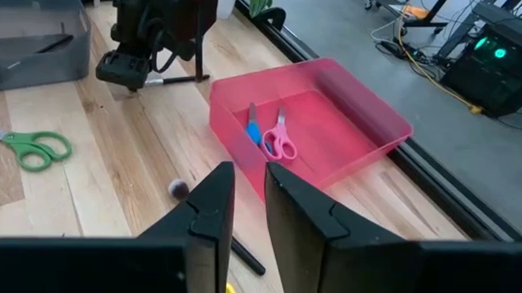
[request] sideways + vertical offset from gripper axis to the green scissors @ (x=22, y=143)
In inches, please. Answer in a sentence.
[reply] The sideways and vertical offset from the gripper's axis to the green scissors @ (x=22, y=143) is 9.7 in left and 3.9 in down.
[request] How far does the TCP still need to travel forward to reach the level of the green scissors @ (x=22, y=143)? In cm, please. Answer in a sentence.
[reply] The fingertips would draw even with the green scissors @ (x=22, y=143) after a forward move of 24.3 cm.
